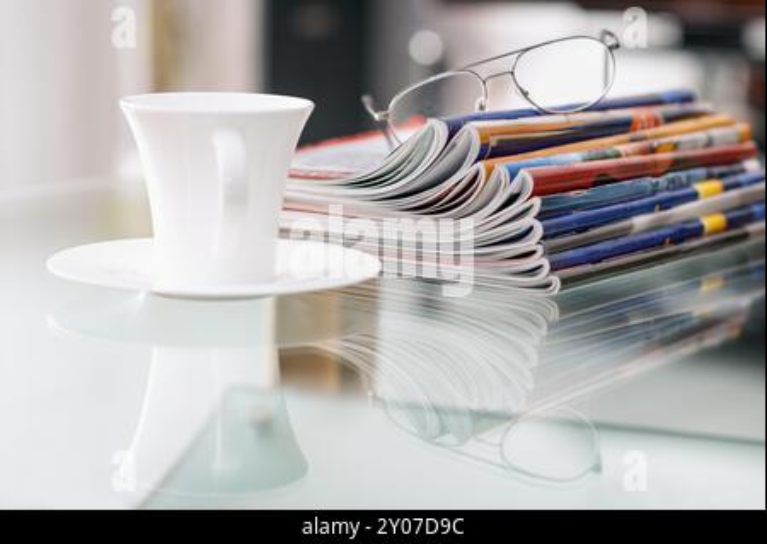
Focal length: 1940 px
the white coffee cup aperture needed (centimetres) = 8.3
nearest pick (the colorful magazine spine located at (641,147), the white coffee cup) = white coffee cup
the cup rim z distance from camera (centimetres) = 87.8
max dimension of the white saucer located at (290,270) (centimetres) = 14.9
